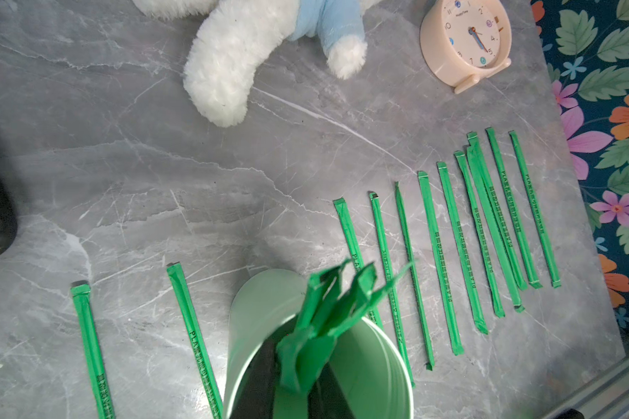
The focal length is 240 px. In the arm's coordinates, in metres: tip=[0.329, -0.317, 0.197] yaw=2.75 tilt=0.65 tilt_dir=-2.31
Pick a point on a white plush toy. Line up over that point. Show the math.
White plush toy: at (245, 27)
Where the gripper would land: (295, 350)
Gap right in the image ≈ -0.020 m
Gap up in the image ≈ 0.223 m
Image right, in the arm's axes = (cos(yaw), sin(yaw)) = (cos(2.75), sin(2.75)) = (-0.924, 0.382)
Image up, in the arm's axes = (-sin(yaw), cos(yaw)) = (-0.382, -0.924)
Move = gap right × image right + gap up × image up = -0.020 × (-0.924, 0.382) + 0.223 × (-0.382, -0.924) = (-0.067, -0.214) m
Goal = tip + move = (0.329, -0.317) + (-0.067, -0.214) = (0.262, -0.531) m
Distance to move = √((-0.067)² + (-0.214)²) = 0.224 m
Already lined up (within 0.02 m)? 0.224 ≥ 0.02, so no
